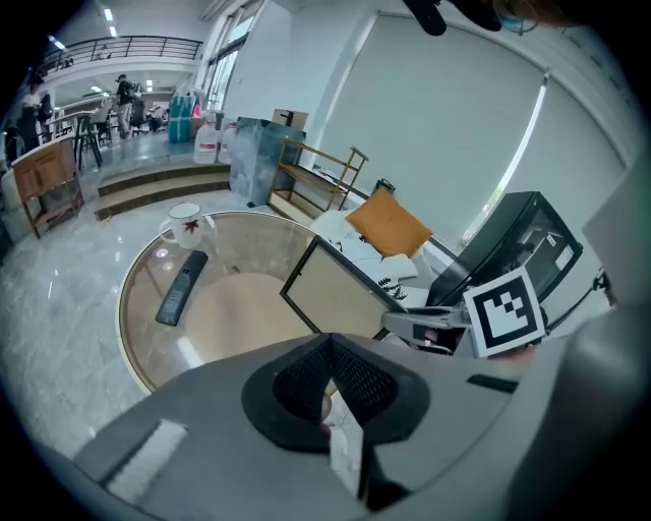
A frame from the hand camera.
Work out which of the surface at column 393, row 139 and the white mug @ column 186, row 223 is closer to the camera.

That would be the white mug @ column 186, row 223.

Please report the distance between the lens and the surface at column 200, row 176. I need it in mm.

Looks like 1346 mm.

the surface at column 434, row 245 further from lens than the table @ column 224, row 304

Yes

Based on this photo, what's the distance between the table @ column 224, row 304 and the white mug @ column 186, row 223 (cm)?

34.6 cm

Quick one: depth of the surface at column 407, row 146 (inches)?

The camera is 42.8 in from the surface at column 407, row 146.

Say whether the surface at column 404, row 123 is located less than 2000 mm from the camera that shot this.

Yes

